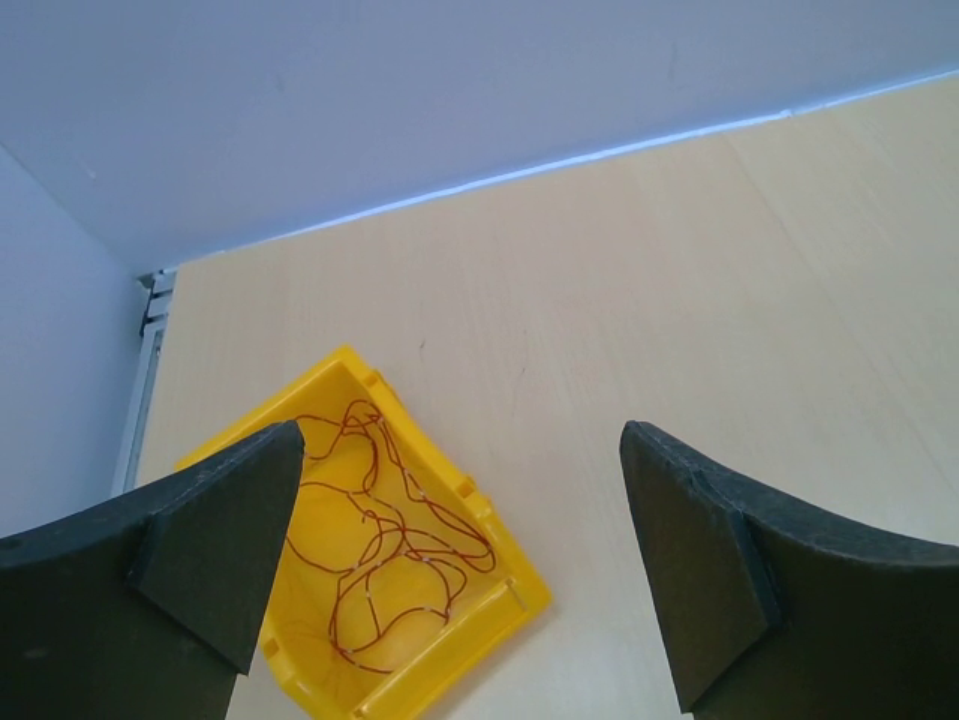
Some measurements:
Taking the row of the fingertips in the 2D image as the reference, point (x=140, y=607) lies below it.
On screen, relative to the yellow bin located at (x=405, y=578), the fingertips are higher.
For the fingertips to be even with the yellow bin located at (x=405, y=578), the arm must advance 3.8 centimeters.
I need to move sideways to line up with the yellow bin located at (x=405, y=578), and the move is 4.0 centimeters left.
